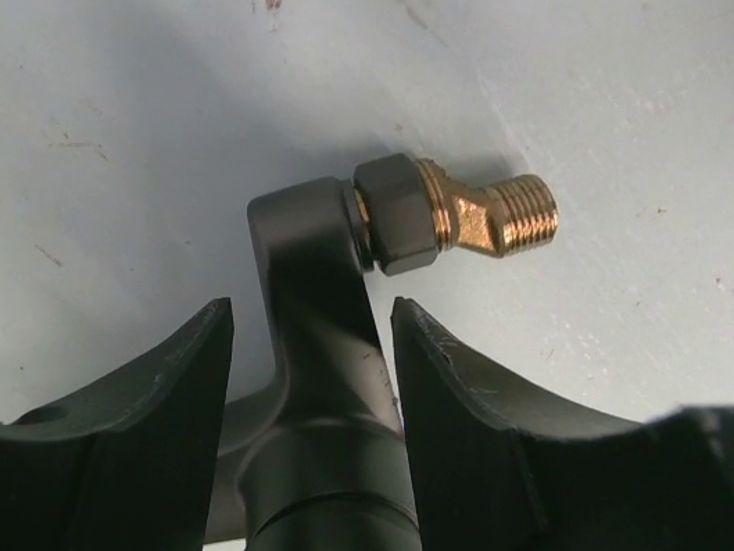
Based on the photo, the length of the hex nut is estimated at 2.9 centimetres.
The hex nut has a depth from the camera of 13.3 centimetres.
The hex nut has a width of 1.5 centimetres.
